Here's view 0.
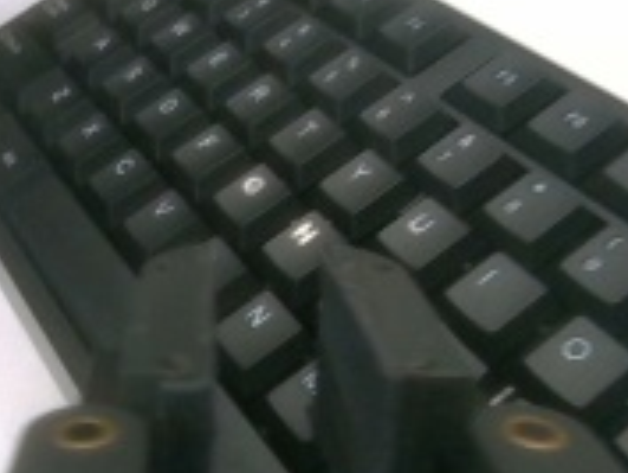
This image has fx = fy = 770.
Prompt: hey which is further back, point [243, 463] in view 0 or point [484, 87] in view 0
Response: point [484, 87] in view 0

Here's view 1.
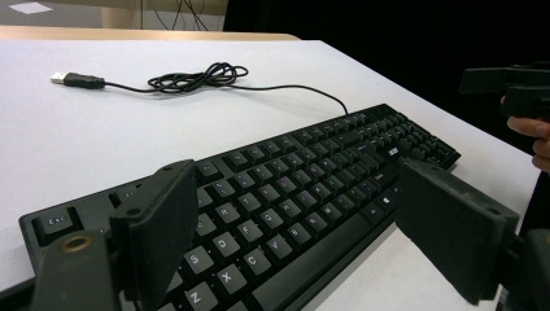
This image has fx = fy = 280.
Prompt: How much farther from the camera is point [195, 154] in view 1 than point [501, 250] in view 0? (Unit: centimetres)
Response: 9.6 centimeters

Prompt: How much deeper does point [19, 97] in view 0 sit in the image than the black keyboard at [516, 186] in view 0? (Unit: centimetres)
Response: 4.6 centimeters

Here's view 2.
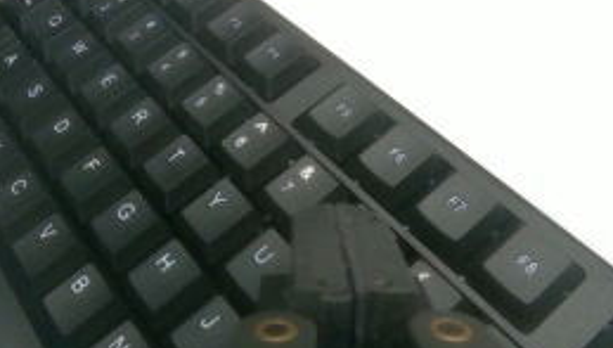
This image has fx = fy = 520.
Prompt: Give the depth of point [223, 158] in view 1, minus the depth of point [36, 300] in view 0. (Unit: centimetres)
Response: 6.0 centimeters

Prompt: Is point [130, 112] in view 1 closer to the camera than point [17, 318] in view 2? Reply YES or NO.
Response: NO

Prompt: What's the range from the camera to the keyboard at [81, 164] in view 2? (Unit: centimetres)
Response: 13.6 centimeters

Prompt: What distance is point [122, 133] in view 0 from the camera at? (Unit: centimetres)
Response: 19.8 centimeters

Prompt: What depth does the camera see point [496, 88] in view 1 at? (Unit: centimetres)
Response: 27.4 centimeters

